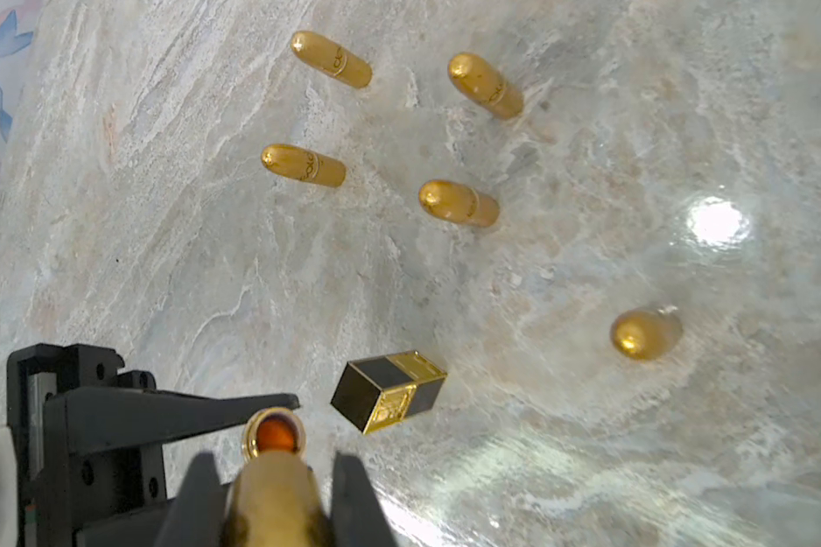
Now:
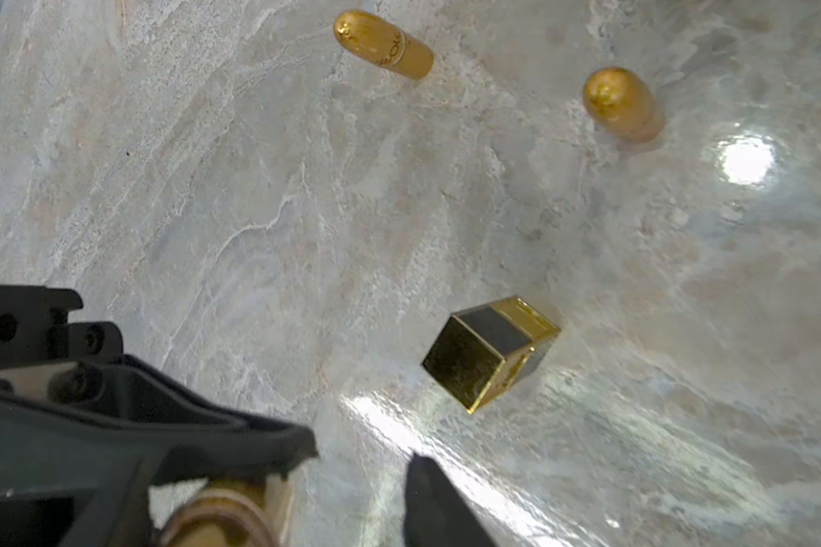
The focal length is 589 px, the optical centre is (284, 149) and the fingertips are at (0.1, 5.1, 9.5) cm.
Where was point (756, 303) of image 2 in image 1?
[568, 338]
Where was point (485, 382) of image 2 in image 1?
[371, 410]
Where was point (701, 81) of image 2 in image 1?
[519, 180]
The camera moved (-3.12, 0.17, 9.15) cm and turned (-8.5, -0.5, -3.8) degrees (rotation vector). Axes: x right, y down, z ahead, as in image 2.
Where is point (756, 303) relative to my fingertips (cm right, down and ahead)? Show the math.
Match in image 1: (568, 338)
Lens distortion: small
With the camera's turn undone = (568, 338) rotated by (8.5, 0.5, 3.8) degrees = (554, 264)
Shift in x = 554 - 756 = -202 px
Pixels from centre = 554 - 284 = 270 px
Depth = (focal length × move right - pixels from centre × move ahead) / shift = (589 × (-3.12) - 270 × 9.15) / (-202) = (-1837.68 - 2470.5) / (-202) = -4308.18 / (-202) = 21.3 cm
Right of the camera ≈ 17.2 cm
Down from the camera ≈ 5.2 cm
From the fingertips = (right, down, depth) - fingertips = (17.2, 5.2, 21.3) - (0.1, 5.1, 9.5) = (17.1, 0.1, 11.8) cm
Between the fingers? no
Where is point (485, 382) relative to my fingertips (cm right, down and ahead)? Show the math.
Match in image 1: (371, 410)
Lens distortion: small
With the camera's turn undone = (371, 410) rotated by (8.5, 0.5, 3.8) degrees = (358, 316)
Shift in x = 358 - 485 = -127 px
Pixels from centre = 358 - 284 = 74 px
Depth = (focal length × move right - pixels from centre × move ahead) / shift = (589 × (-3.12) - 74 × 9.15) / (-127) = (-1837.68 - 677.1) / (-127) = -2514.78 / (-127) = 19.8 cm
Right of the camera ≈ 6.8 cm
Down from the camera ≈ 7.3 cm
From the fingertips = (right, down, depth) - fingertips = (6.8, 7.3, 19.8) - (0.1, 5.1, 9.5) = (6.7, 2.2, 10.3) cm
Between the fingers? no
